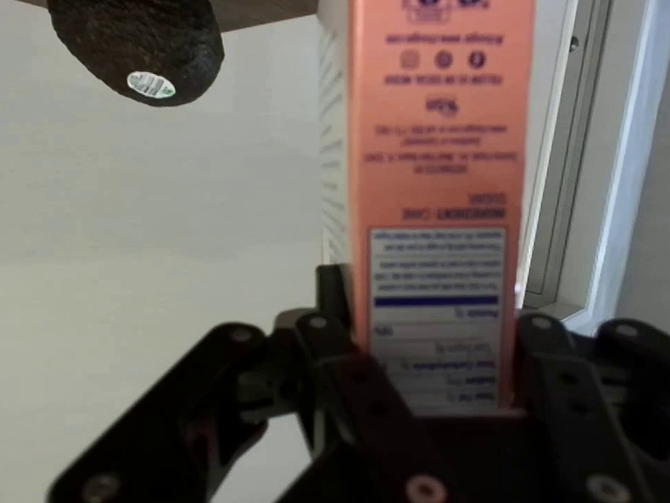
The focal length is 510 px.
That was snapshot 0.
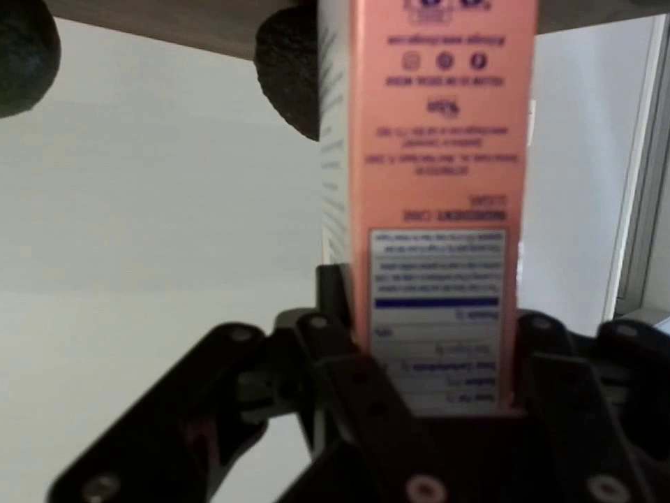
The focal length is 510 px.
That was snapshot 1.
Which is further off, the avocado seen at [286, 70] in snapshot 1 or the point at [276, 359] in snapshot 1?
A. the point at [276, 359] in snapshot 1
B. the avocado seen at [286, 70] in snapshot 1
B
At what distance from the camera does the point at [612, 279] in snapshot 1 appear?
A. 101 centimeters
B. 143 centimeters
B
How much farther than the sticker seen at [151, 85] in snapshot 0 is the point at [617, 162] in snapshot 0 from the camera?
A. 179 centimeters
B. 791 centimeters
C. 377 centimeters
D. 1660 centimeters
A
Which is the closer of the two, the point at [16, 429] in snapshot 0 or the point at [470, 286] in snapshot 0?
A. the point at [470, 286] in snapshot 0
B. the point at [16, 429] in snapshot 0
A
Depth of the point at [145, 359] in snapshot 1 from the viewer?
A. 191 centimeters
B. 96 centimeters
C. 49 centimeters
C
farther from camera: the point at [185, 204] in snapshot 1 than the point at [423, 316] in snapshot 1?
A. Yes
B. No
A
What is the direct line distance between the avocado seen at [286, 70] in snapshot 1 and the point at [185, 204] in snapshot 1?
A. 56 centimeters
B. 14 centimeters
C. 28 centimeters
C
